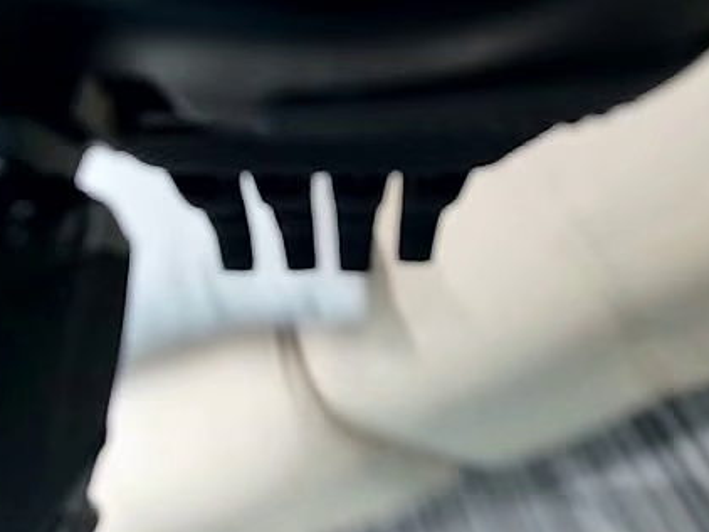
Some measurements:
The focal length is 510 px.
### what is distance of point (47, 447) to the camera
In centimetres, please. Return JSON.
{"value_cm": 6.6}

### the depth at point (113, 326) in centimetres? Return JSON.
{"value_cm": 7.3}

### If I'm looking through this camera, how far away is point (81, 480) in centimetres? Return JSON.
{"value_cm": 7.6}

